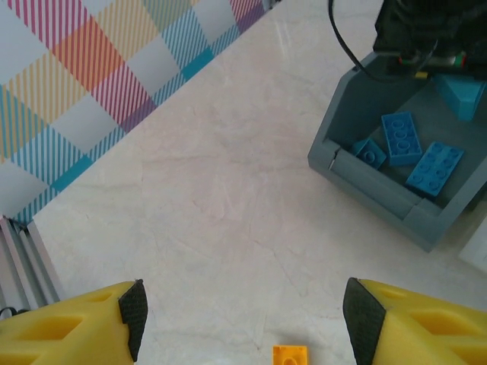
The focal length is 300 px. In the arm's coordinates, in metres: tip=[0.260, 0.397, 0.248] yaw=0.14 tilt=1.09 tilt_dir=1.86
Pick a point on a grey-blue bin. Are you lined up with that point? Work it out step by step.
Grey-blue bin: at (380, 190)
Spot straight below the gripper: (316, 359)
Offset right in the image ≈ 0.086 m
Offset up in the image ≈ 0.133 m
Image right, in the arm's axes = (cos(yaw), sin(yaw)) = (cos(0.14), sin(0.14)) = (0.990, 0.140)
Image up, in the arm's axes = (-sin(yaw), cos(yaw)) = (-0.140, 0.990)
Move = offset right × image right + offset up × image up = 0.086 × (0.990, 0.140) + 0.133 × (-0.140, 0.990) = (0.067, 0.144) m
New position = tip + move = (0.260, 0.397) + (0.067, 0.144) = (0.327, 0.541) m
Distance to move = √(0.067² + 0.144²) = 0.159 m
Lined up (within 0.02 m)? 0.159 ≥ 0.02, so no
